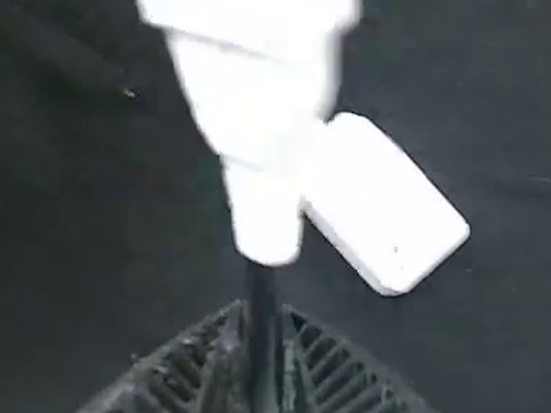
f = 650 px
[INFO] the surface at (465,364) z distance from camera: 20.3 centimeters
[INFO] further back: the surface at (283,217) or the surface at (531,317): The surface at (531,317)
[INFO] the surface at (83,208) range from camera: 19.2 centimeters
